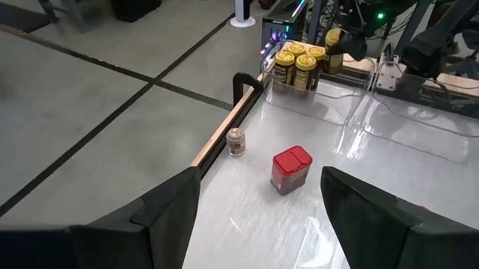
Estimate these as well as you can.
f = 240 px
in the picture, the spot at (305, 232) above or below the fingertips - Below.
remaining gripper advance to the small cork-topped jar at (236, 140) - 39.1 centimeters.
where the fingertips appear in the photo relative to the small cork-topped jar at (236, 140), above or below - Below.
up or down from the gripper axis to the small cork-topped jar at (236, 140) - Down.
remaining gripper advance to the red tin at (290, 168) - 29.2 centimeters.
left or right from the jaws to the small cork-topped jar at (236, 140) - Left.
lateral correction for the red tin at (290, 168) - Right.
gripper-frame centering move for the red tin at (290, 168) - Right by 7.8 centimeters; down by 14.7 centimeters.
